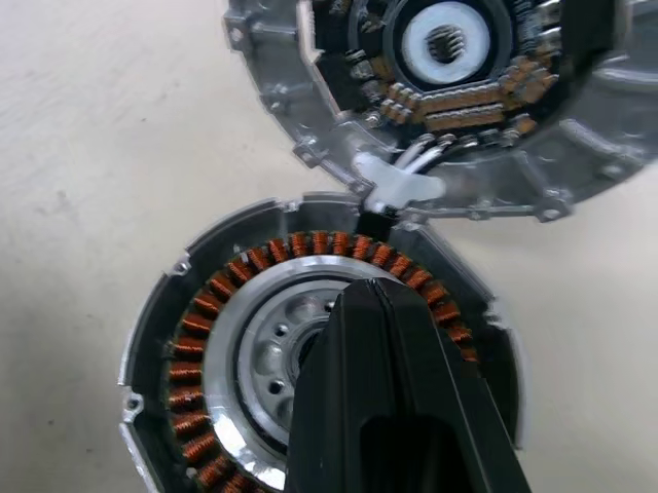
1. What distance is the lid at <269, 98> from the camera at (inches)? Round it. Tell me briefly.
The depth is 4in.
2. Can you tell me whether point <141, 215> or the rotor at <261, 348> is closer to the camera? Tell me briefly.
That's the rotor at <261, 348>.
3. Estimate how far from the lens point <335, 139> is. Use inches. Round it. Tell me briefly.
Close to 4in.
